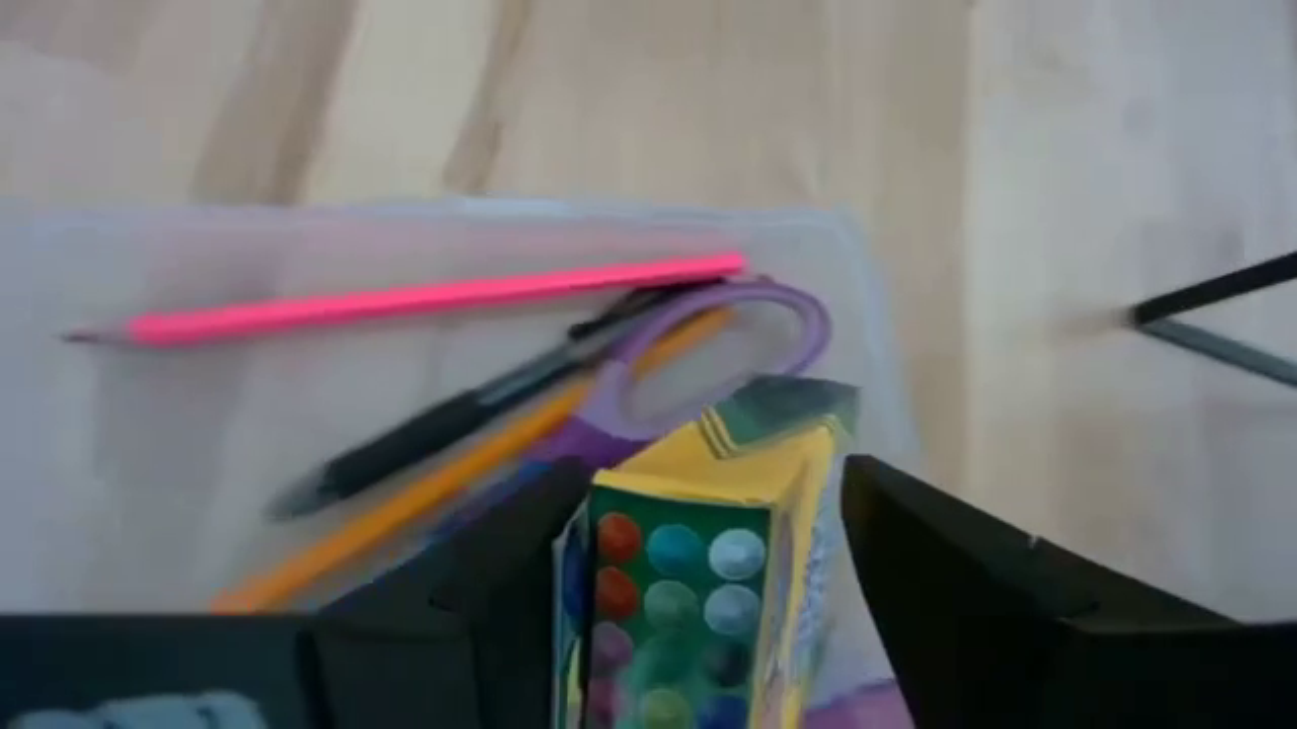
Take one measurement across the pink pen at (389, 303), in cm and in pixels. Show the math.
True span ≈ 17.2 cm
Edges: (74, 340), (744, 262)
Apparent span = √((744 - 74)² + (340 - 262)²) = 675 px
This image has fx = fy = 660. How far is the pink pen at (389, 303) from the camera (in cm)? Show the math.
Distance from the camera = focal length · true span / apparent span = 660 · 17.2 / 675 = 16.8 cm
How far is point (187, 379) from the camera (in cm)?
15.3
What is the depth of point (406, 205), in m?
0.182
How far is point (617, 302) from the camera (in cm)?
19.8
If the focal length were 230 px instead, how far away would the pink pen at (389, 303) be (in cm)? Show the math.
Distance from the camera = focal length · true span / apparent span = 230 · 17.2 / 675 = 5.9 cm
